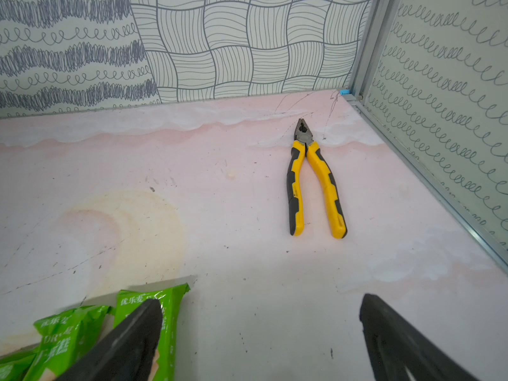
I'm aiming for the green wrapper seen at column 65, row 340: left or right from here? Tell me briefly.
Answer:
Going by the photo, left.
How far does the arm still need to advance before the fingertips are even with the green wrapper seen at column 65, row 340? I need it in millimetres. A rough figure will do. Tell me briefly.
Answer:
Close to 12 mm.
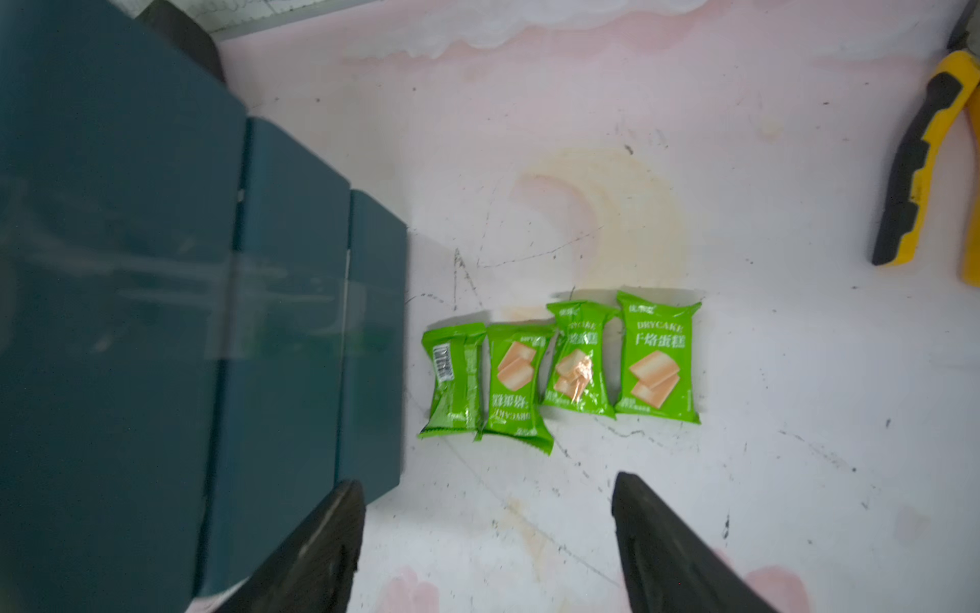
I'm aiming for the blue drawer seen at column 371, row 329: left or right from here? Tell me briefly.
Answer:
Going by the photo, left.
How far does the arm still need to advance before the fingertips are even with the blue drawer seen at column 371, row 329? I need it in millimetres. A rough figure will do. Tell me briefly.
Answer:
Close to 147 mm.
